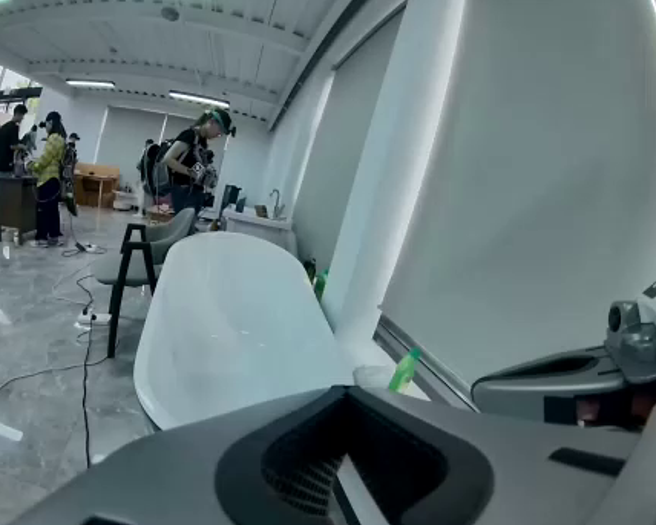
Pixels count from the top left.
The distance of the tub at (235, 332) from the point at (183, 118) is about 492 cm.
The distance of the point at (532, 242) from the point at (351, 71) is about 205 cm.
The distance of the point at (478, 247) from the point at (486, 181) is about 20 cm.
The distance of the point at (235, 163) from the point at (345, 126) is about 385 cm.
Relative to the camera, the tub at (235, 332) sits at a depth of 125 cm.
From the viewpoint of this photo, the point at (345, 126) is 157 cm away.
